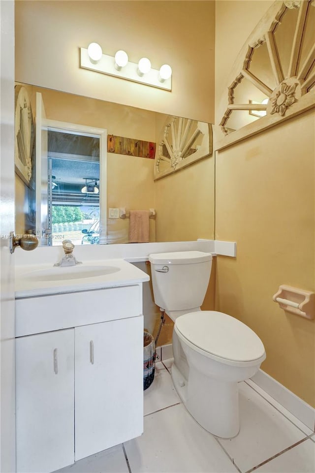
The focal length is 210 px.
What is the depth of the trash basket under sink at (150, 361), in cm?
129.7
